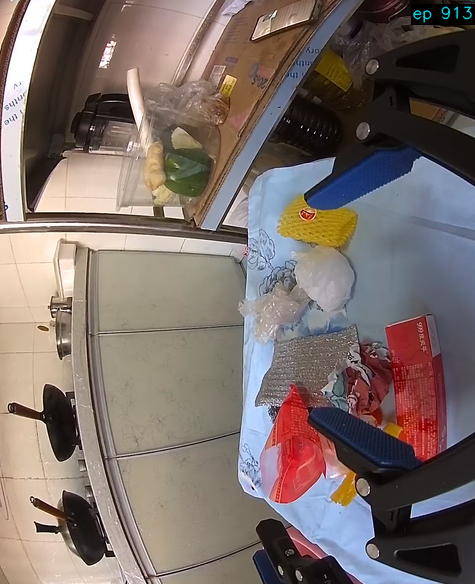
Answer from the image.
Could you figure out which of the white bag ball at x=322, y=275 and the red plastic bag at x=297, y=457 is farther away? The white bag ball
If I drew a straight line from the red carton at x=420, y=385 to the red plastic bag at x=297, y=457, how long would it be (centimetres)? Roughly 11.6 cm
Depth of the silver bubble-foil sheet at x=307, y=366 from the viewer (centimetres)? Roughly 27.1 cm
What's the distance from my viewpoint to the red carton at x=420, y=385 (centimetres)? Roughly 15.8 cm
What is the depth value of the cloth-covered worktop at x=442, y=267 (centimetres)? Roughly 16.5 cm
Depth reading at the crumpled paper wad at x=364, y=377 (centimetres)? Roughly 17.2 cm
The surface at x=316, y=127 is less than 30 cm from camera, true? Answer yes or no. No
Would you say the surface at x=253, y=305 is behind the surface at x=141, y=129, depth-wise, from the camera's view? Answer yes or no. No
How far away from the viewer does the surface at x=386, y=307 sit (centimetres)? Roughly 21.5 cm
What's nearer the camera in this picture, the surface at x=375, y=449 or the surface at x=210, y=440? The surface at x=375, y=449
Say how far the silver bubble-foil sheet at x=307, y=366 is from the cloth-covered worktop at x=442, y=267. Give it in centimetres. Roughly 17.5 cm
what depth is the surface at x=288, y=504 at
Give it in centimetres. Roughly 29.5 cm
